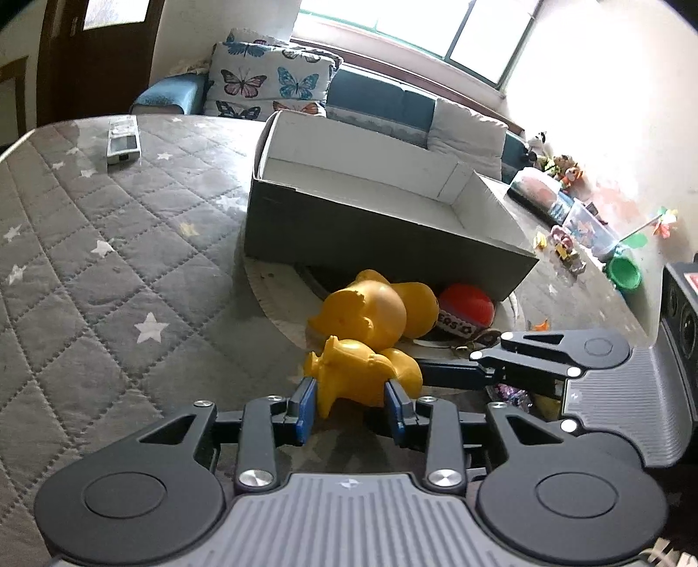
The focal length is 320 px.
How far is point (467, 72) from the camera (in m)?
2.244
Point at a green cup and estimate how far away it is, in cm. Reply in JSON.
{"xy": [624, 275], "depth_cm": 148.0}
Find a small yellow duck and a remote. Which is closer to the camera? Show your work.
Small yellow duck: at (362, 375), depth ≈ 15.3 cm
Remote: at (122, 142), depth ≈ 29.4 cm
Compare the depths: 15.3 < 29.4
Answer: small yellow duck
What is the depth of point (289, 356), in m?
0.204
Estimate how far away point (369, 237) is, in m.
0.245
